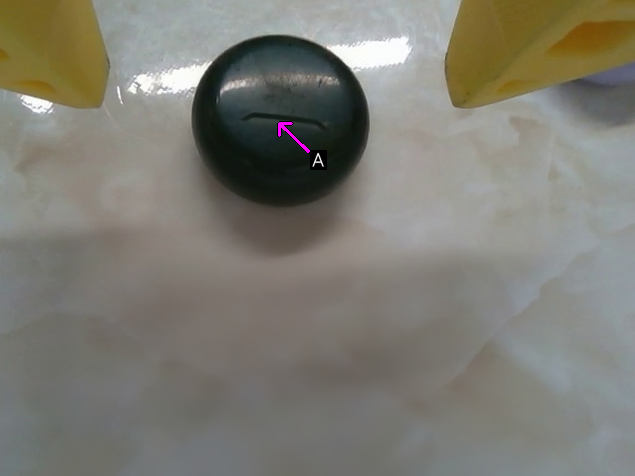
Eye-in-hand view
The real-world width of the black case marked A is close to 4.7 cm.
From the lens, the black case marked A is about 11.2 cm away.
